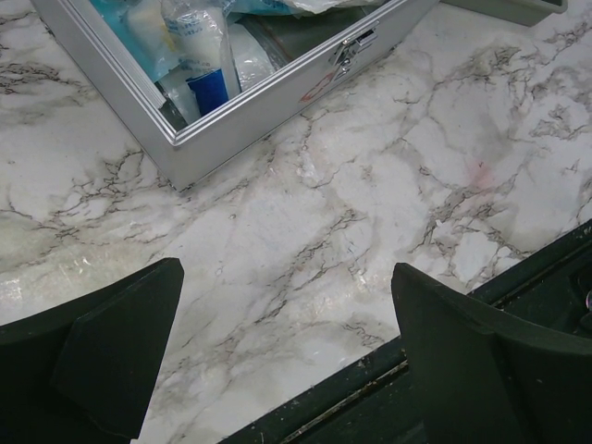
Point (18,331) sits 0.076 m from the camera.
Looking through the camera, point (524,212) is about 0.376 m away.
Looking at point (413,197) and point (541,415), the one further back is point (413,197).
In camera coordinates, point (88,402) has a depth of 0.085 m.
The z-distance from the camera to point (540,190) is 0.386 m.
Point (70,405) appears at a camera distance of 0.079 m.
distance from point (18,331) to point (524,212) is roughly 0.423 m
